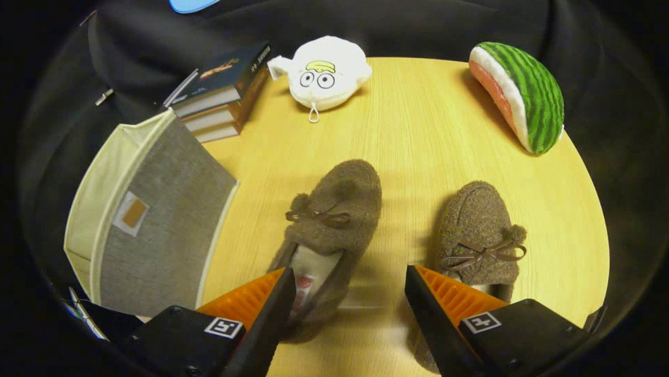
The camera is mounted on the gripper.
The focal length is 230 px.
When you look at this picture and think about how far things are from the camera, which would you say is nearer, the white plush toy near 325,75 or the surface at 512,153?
the surface at 512,153
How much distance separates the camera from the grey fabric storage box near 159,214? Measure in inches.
7.6 inches
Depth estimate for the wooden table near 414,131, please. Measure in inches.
13.2 inches
